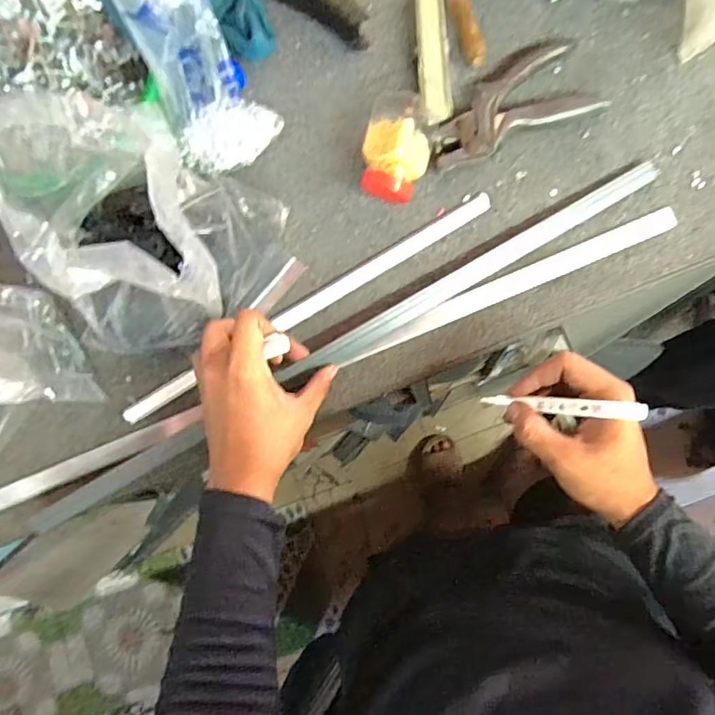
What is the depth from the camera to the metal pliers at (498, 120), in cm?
48.9
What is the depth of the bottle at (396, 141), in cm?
48.1
